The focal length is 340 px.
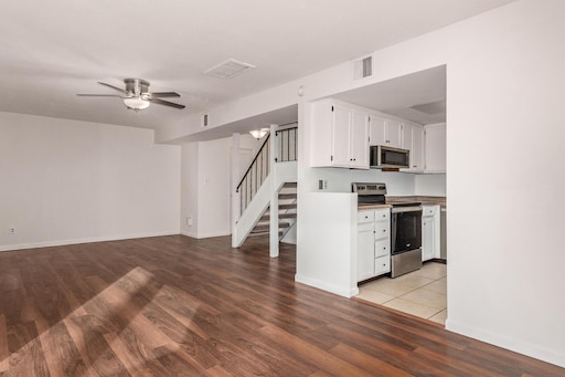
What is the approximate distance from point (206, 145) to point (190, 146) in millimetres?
477

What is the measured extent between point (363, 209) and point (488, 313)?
175 centimetres

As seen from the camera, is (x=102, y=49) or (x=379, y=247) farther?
(x=379, y=247)

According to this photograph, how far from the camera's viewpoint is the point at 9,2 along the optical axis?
104 inches

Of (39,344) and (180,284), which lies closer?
(39,344)

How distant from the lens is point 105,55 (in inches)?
145

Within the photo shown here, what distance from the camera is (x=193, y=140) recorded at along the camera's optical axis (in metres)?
7.91

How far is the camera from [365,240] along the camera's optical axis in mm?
4126

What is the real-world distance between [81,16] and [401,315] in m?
3.89

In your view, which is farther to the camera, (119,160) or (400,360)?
(119,160)

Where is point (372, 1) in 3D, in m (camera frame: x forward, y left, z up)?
(2.55, -0.70, 1.45)

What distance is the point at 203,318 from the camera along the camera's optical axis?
3.20 metres

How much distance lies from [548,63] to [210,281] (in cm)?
414

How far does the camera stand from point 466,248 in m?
2.78

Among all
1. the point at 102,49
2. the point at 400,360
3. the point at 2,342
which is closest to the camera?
the point at 400,360

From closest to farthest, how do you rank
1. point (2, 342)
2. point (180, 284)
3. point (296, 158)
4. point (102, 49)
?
1. point (2, 342)
2. point (102, 49)
3. point (180, 284)
4. point (296, 158)

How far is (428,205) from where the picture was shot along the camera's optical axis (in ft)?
18.2

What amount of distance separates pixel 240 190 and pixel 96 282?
319 cm

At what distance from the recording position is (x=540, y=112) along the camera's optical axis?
238 centimetres

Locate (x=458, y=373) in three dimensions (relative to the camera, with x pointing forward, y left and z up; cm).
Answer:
(221, -117, -122)

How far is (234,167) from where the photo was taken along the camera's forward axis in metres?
6.94

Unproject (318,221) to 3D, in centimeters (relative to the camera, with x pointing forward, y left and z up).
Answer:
(419, -45, -41)

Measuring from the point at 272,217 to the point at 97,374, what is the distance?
393 cm
